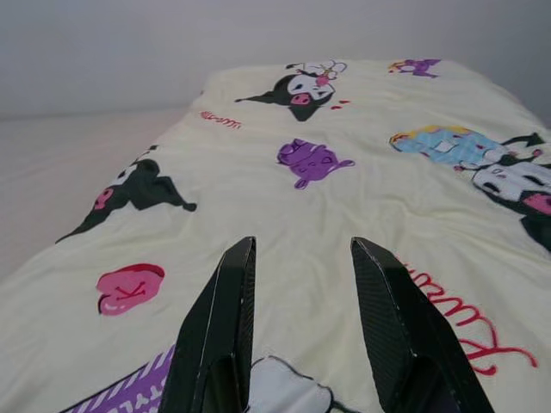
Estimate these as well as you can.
Input: depth from camera for the spot at pixel x=331, y=225
Output: The estimated depth of the spot at pixel x=331, y=225 from the camera is 409 millimetres.
Input: the spot at pixel x=154, y=176 or the spot at pixel x=114, y=137 nearer to camera
Output: In this photo, of the spot at pixel x=154, y=176 and the spot at pixel x=114, y=137, the one closer to the camera is the spot at pixel x=154, y=176.
Input: How far is it from the spot at pixel x=154, y=176 over to the spot at pixel x=410, y=13?
Output: The spot at pixel x=410, y=13 lies at a distance from the spot at pixel x=154, y=176 of about 698 millimetres.
Input: Guess how far the spot at pixel x=281, y=360 is from the lens.
Output: The spot at pixel x=281, y=360 has a depth from the camera of 273 millimetres.
Input: I want to know how far the spot at pixel x=284, y=257 is from the spot at pixel x=331, y=225.
Output: A string stretched from the spot at pixel x=284, y=257 to the spot at pixel x=331, y=225 would measure 72 millimetres.
